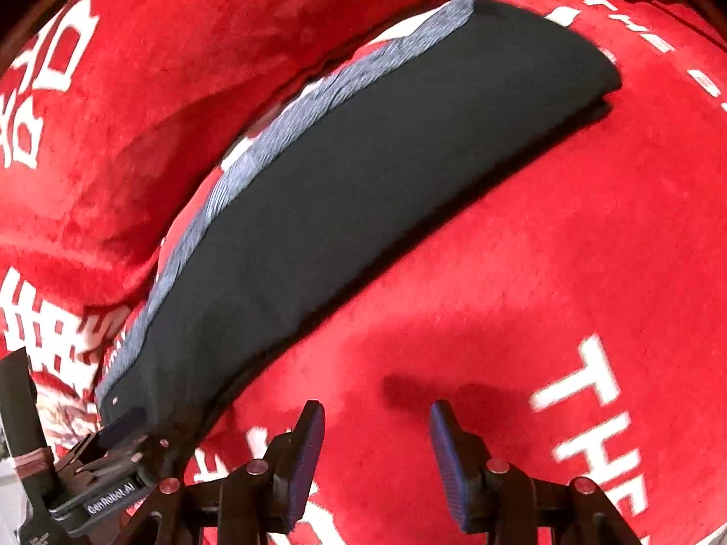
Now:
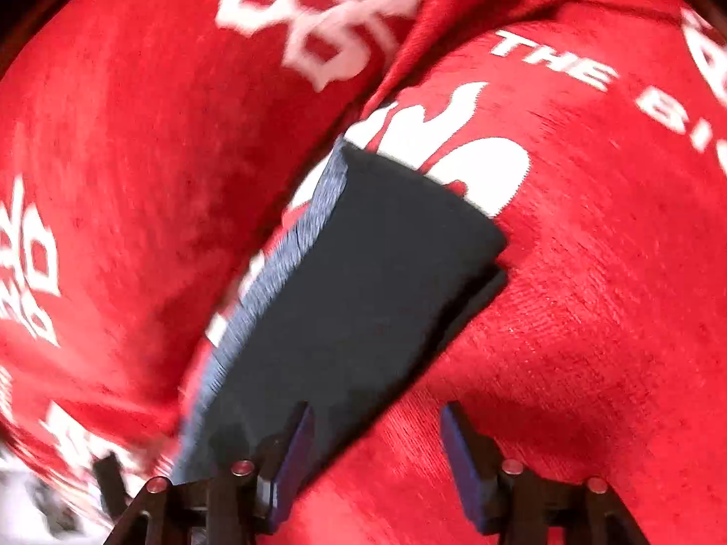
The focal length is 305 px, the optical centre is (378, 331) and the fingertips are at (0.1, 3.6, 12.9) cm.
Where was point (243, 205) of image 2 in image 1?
[330, 22]
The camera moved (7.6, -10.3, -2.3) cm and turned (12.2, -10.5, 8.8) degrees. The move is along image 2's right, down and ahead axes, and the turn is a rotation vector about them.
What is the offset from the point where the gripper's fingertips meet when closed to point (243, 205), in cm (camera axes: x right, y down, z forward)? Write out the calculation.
Match in image 1: (330, 22)
Lens distortion: too large to triangulate
Depth: about 23.3 cm
Right of the camera: about -11.8 cm
Down from the camera: about -11.0 cm
From the fingertips = (right, down, depth) - fingertips = (-11.8, -11.0, 23.3) - (0.1, 3.6, 12.9) = (-11.9, -14.6, 10.4) cm
Is that point where the fingertips would close? no
